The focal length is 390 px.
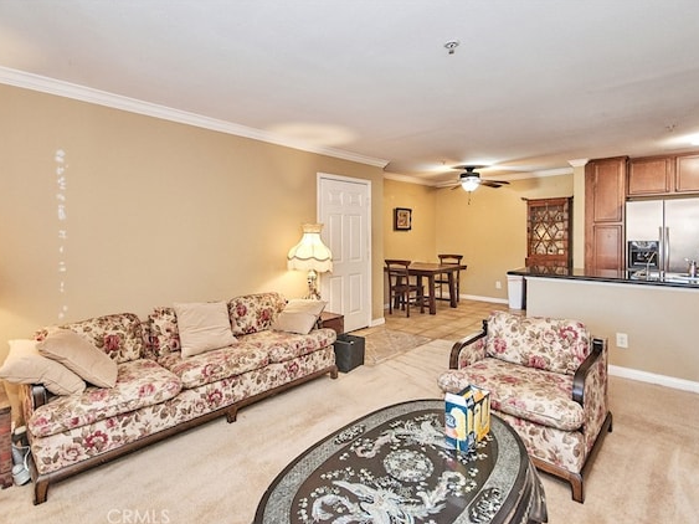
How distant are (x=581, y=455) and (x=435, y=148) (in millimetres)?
3804

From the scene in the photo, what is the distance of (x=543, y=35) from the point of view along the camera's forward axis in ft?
7.18

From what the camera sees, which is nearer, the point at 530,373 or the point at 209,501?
the point at 209,501

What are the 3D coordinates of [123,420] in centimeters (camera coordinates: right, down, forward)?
(-139, 97, 236)

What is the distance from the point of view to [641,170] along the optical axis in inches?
214

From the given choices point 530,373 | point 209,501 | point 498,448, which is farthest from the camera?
point 530,373

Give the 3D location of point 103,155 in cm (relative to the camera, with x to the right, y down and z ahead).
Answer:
(-198, -85, 309)

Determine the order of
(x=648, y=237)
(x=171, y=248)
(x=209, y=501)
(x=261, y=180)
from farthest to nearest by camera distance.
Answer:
(x=648, y=237), (x=261, y=180), (x=171, y=248), (x=209, y=501)

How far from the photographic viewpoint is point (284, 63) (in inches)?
99.1

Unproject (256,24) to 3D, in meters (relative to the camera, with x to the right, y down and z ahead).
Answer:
(-0.50, -1.26, 2.05)

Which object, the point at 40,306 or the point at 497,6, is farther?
the point at 40,306

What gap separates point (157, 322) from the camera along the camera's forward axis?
10.4 feet

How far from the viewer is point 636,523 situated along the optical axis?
1.87 meters

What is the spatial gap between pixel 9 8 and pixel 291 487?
2611 mm

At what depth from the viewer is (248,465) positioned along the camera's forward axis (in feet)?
7.83

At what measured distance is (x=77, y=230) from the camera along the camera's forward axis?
2969 millimetres

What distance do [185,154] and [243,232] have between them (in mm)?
950

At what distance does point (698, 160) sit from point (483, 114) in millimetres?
3591

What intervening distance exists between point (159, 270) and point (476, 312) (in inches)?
210

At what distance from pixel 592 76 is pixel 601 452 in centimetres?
255

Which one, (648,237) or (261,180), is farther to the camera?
(648,237)

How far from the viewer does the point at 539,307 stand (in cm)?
429

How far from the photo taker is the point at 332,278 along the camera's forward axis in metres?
5.17
